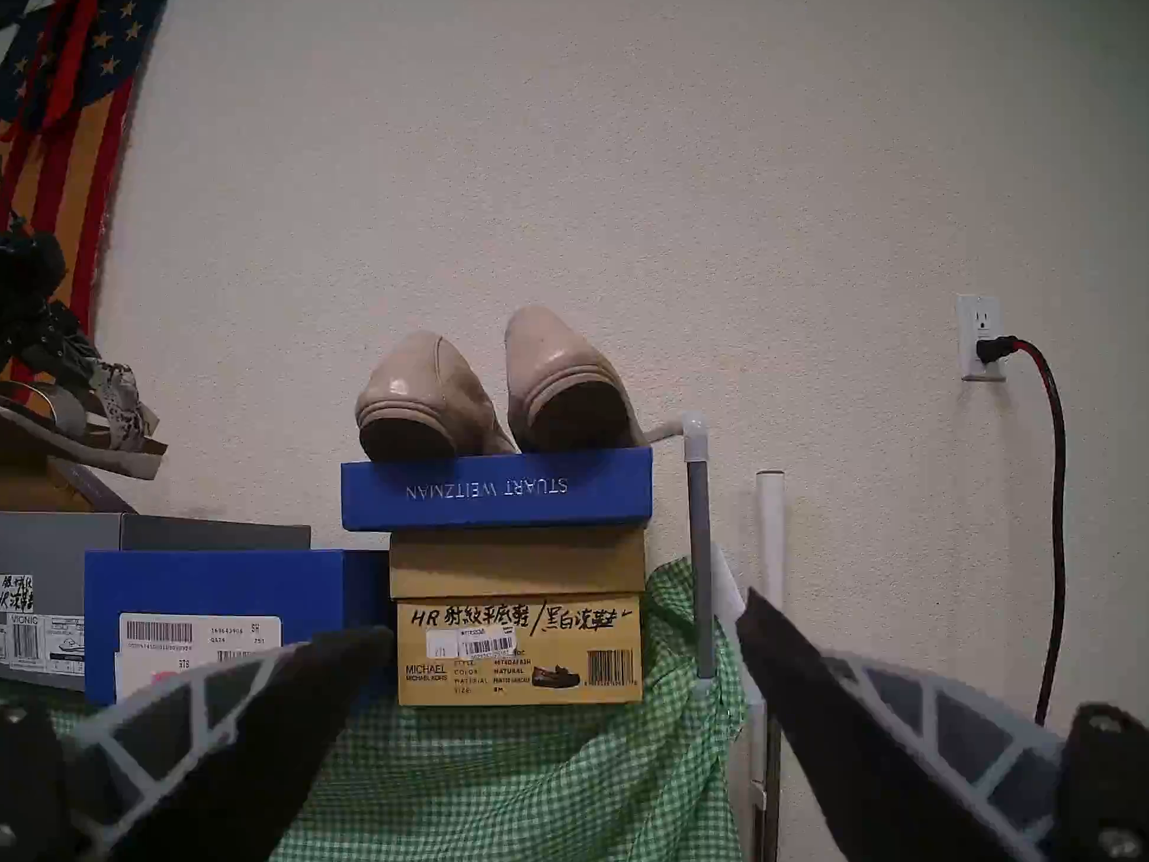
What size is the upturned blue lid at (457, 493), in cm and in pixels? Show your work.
True size ≈ 16.7 cm
Edge pixels: (341, 499), (652, 485)
Apparent size = √((652 - 341)² + (499 - 485)²) = 311 px
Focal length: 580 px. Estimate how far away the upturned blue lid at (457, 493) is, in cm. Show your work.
Depth = focal length × true size / apparent size = 580 × 16.7 / 311 = 31.1 cm
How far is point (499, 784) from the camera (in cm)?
35.0
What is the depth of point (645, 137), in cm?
67.7
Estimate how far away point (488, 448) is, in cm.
32.1
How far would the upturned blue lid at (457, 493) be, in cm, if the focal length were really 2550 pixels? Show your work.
Depth = focal length × true size / apparent size = 2550 × 16.7 / 311 = 136.9 cm
